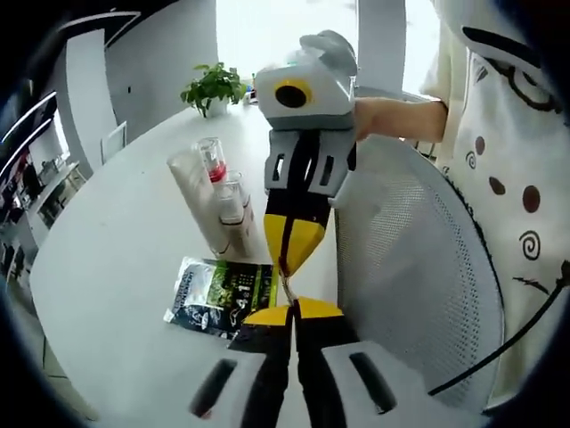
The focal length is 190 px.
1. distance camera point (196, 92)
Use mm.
776 millimeters
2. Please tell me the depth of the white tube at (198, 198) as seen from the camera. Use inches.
7.0 inches
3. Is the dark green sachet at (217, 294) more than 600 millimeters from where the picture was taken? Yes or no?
No
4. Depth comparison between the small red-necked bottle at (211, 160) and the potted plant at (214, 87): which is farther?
The potted plant
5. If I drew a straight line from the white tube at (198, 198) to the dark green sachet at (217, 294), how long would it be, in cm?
13.9 centimeters
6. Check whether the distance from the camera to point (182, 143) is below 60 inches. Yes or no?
Yes
